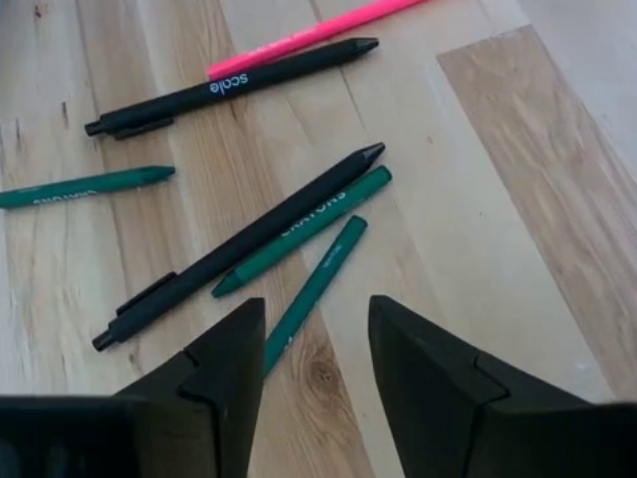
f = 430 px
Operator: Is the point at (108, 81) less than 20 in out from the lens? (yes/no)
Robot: Yes
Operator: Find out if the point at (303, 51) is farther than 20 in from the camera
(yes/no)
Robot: No
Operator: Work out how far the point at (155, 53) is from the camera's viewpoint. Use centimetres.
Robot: 21.8 cm
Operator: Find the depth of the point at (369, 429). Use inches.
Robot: 6.1 in
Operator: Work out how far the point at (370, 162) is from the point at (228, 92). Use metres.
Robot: 0.076 m
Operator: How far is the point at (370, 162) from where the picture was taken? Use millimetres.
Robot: 185 mm
